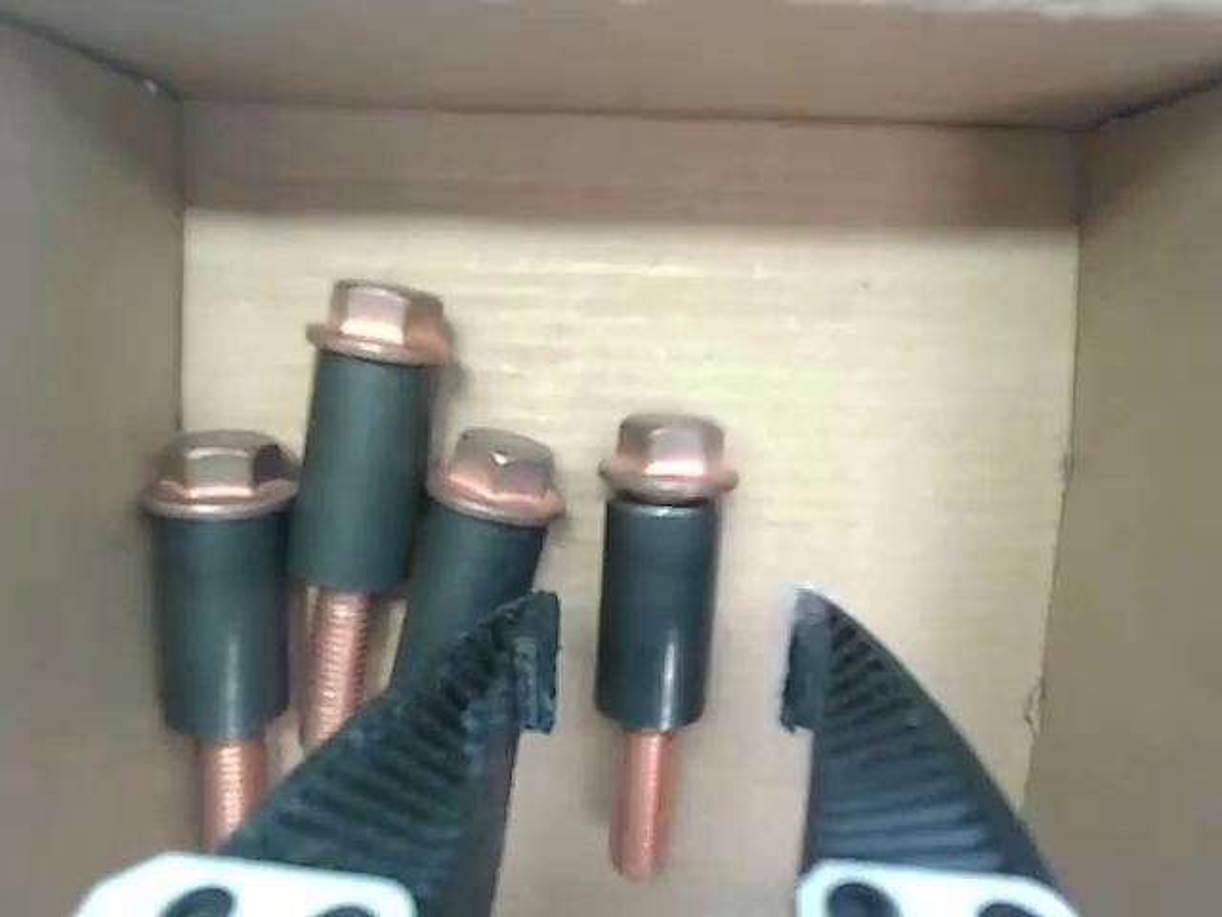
(1) longest dimension the dark metal sleeve seen at (659, 549)
Solution: The estimated length of the dark metal sleeve seen at (659, 549) is 3.4 centimetres.
(2) the dark metal sleeve seen at (659, 549), width
Solution: In reality, the dark metal sleeve seen at (659, 549) is 1.7 centimetres wide.
(3) What's the length of the vector from the box seen at (892, 237) to the dark metal sleeve seen at (659, 549)?
Solution: Between the box seen at (892, 237) and the dark metal sleeve seen at (659, 549), the distance is 6.2 centimetres.
(4) How far away from the viewer does the box seen at (892, 237) sit?
Solution: The depth of the box seen at (892, 237) is 13.6 centimetres.
